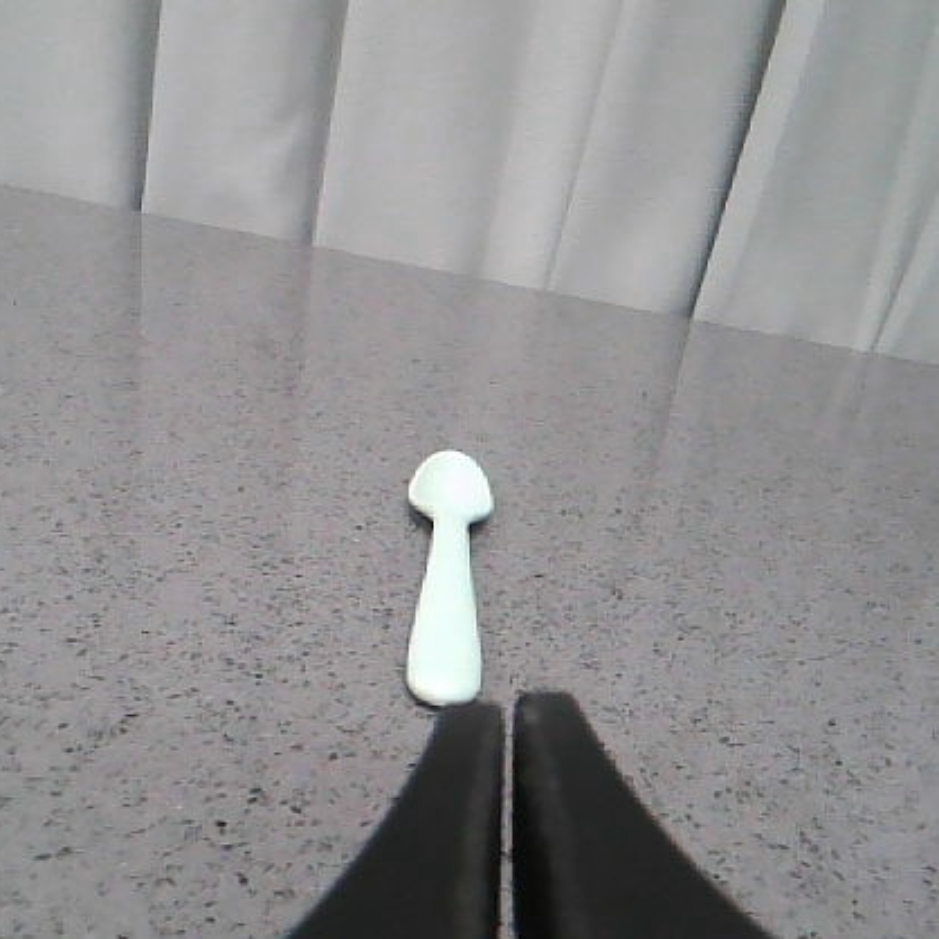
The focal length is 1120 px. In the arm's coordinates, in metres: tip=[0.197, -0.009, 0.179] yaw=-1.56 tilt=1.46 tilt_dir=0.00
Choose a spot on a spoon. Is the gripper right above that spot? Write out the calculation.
Spoon: pixel (448, 488)
Going straight down, the gripper lands: below the picture
Gap right in the picture ≈ 0.001 m
Gap up in the picture ≈ 0.281 m
Picture right, in the arm's axes = (cos(yaw), sin(yaw)) = (cos(-1.56), sin(-1.56)) = (0.011, -1.000)
Picture up, in the arm's axes = (-sin(yaw), cos(yaw)) = (1.000, 0.011)
Move = gap right × picture right + gap up × picture up = 0.001 × (0.011, -1.000) + 0.281 × (1.000, 0.011) = (0.281, 0.002) m
New position = tip + move = (0.197, -0.009) + (0.281, 0.002) = (0.478, -0.007) m
Distance to move = √(0.281² + 0.002²) = 0.281 m
Lined up (within 0.02 m)? 0.281 ≥ 0.02, so no
